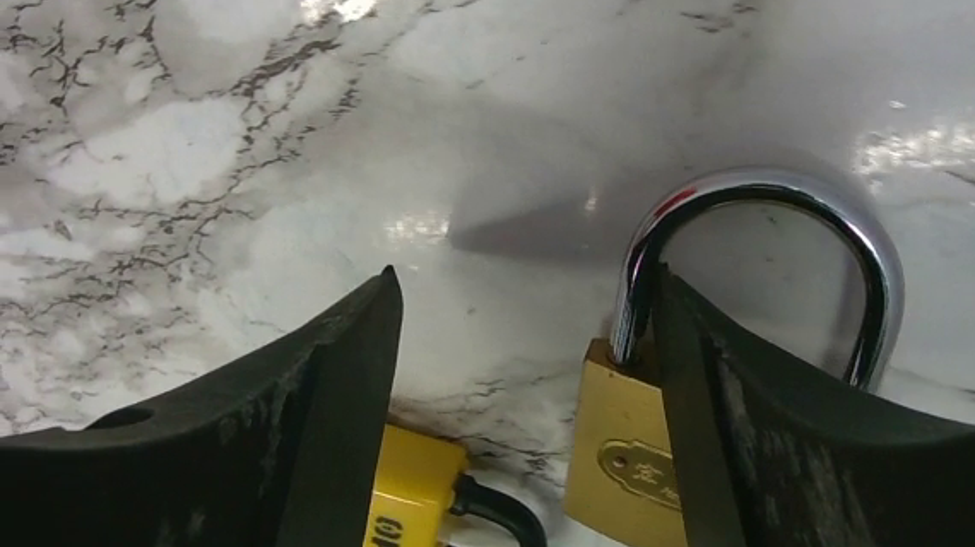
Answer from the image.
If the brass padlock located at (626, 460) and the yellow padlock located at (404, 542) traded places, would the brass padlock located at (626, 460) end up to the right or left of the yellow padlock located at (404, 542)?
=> left
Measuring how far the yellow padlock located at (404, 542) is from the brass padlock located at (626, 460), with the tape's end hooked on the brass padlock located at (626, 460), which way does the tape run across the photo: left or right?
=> left
